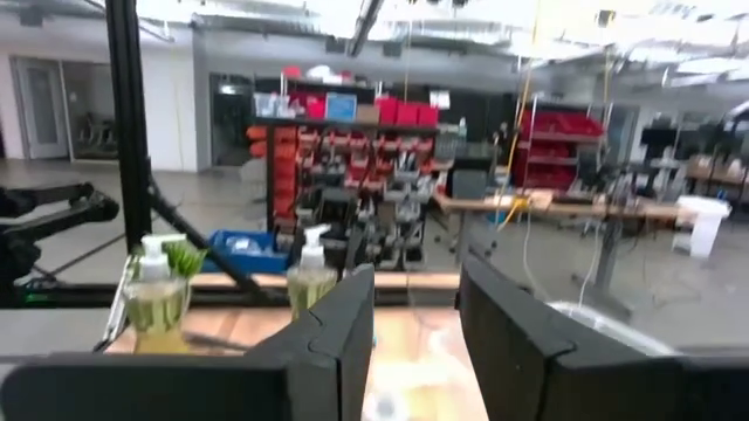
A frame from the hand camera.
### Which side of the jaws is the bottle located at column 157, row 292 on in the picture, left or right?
Left.

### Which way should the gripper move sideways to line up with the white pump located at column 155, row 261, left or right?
Left.

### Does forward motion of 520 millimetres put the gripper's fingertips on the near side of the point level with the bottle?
No.

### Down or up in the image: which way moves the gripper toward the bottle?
Down.

